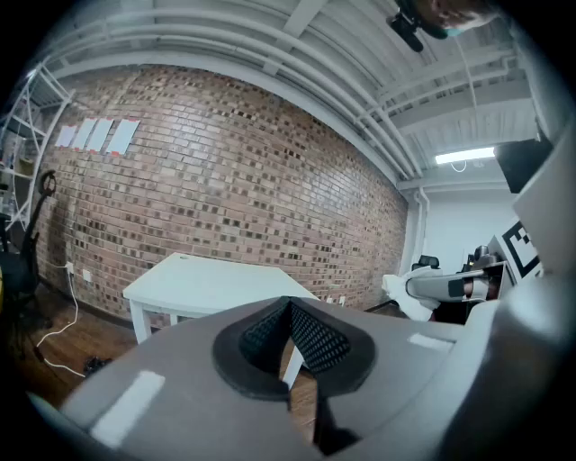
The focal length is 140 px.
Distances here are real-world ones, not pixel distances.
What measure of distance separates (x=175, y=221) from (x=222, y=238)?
0.353m

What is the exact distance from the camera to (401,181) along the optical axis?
221.8cm

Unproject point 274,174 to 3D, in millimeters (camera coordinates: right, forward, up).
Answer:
(-107, 1089, 472)

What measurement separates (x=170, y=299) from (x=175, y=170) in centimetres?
87.7

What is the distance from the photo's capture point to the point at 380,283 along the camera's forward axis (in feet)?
6.739

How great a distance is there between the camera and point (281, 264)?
115.4 cm

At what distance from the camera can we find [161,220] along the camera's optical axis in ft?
2.391

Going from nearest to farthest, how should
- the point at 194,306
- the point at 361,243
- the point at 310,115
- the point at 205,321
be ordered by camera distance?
the point at 205,321 < the point at 194,306 < the point at 310,115 < the point at 361,243

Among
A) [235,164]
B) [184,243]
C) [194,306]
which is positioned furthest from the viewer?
[235,164]

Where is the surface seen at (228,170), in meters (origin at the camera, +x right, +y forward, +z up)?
(-0.444, 0.919, 0.447)

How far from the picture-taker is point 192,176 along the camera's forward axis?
806 millimetres

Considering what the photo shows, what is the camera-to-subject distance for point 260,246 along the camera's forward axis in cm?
106.5

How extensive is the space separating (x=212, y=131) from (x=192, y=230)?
76.6 centimetres

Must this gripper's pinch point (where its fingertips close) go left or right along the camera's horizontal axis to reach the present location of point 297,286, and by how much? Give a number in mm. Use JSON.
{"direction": "right", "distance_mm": 50}

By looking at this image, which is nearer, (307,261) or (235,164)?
(235,164)

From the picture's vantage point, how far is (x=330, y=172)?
1.377 m

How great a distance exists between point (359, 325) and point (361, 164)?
210.4 centimetres

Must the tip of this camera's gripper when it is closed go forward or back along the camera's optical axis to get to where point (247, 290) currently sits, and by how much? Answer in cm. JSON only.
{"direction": "forward", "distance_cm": 46.3}

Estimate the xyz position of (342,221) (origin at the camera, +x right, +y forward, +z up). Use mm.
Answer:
(625, 1482, 95)

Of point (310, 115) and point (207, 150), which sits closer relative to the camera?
point (207, 150)

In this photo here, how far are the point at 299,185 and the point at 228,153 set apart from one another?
2.157ft

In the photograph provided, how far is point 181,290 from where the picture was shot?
1.284ft

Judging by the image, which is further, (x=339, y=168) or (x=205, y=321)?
(x=339, y=168)

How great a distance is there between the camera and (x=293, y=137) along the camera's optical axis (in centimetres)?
115.4

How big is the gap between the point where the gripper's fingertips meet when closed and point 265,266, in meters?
0.998

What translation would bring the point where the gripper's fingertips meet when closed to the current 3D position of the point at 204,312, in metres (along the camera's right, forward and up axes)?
(-0.265, 0.234, -0.203)

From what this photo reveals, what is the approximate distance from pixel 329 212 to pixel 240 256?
97.3 centimetres
